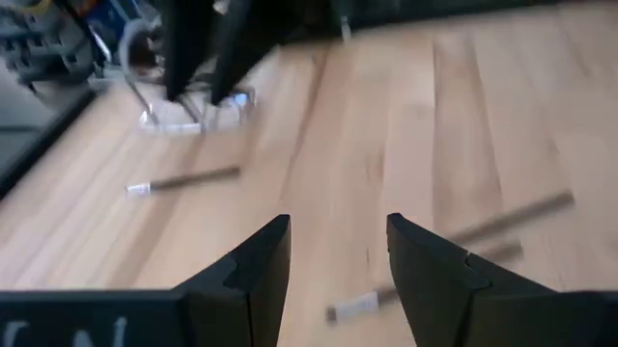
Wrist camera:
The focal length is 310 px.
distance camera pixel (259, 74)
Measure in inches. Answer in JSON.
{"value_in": 17.3}
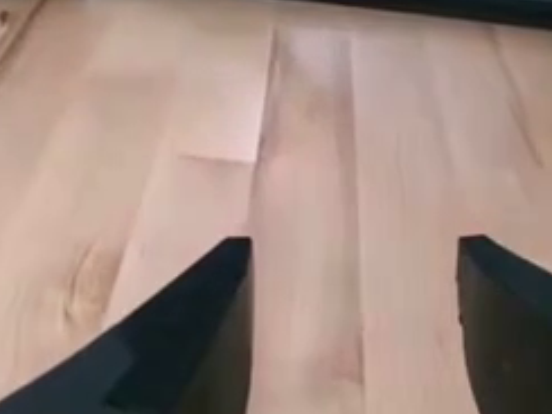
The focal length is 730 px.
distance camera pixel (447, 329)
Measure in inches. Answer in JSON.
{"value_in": 10.8}
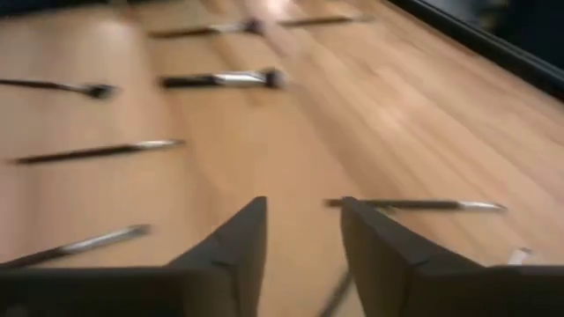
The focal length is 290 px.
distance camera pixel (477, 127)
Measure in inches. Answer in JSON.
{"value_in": 11.2}
